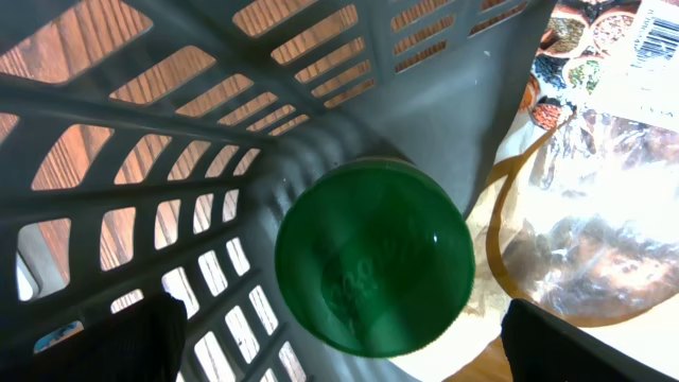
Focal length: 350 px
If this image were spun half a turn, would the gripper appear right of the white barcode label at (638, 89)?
yes
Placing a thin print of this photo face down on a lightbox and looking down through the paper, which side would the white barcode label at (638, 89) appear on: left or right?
left
